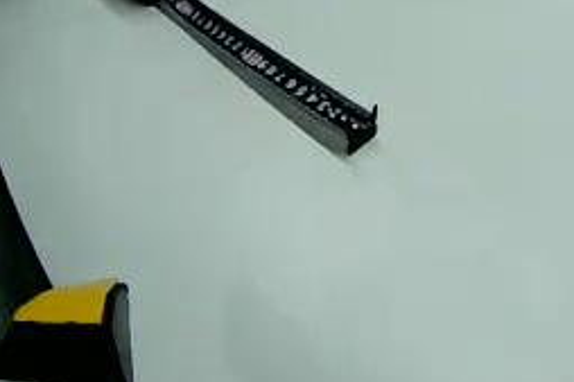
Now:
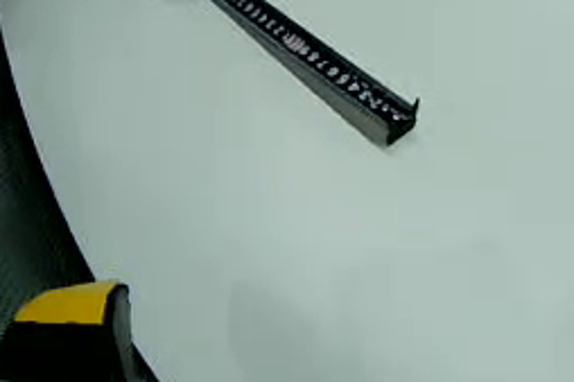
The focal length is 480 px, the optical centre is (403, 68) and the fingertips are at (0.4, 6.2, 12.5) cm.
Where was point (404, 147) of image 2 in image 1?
[367, 157]
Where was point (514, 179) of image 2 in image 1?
[485, 184]
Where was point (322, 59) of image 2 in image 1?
[279, 72]
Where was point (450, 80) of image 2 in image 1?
[416, 87]
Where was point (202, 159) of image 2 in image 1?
[165, 179]
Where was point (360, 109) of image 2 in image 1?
[319, 120]
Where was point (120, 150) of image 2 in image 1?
[86, 173]
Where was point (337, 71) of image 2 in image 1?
[295, 83]
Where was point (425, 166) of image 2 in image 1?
[397, 175]
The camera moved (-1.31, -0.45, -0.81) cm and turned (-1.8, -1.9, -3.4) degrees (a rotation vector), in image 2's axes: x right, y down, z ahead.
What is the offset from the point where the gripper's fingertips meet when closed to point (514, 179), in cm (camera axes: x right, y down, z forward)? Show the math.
Same point in image 1: (485, 184)
Lens distortion: small
With the camera's turn undone = (485, 184) rotated by (1.8, 1.9, 3.4) degrees = (494, 174)
Parallax in x = 494 - 514 = -20 px
Pixels from centre = 494 - 403 = 91 px
Depth = (focal length * move right - pixels from centre * move ahead) / parallax = (480 * (-1.31) - 91 * (-0.81)) / (-20) = (-628.8 - (-73.71)) / (-20) = -555.09 / (-20) = 27.8 cm
Right of the camera ~ 6.6 cm
Down from the camera ~ 6.7 cm
From the fingertips = (right, down, depth) - fingertips = (6.6, 6.7, 27.8) - (0.4, 6.2, 12.5) = (6.2, 0.5, 15.3) cm
Would closing now pinch that exact spot? no
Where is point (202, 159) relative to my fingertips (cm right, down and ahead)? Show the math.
Same point in image 1: (165, 179)
Lens distortion: too large to triangulate
Depth ~ 25.9 cm
Right of the camera ~ -11.8 cm
Down from the camera ~ 5.3 cm
From the fingertips = (right, down, depth) - fingertips = (-11.8, 5.3, 25.9) - (0.4, 6.2, 12.5) = (-12.2, -0.9, 13.4) cm
Would closing now pinch that exact spot? no
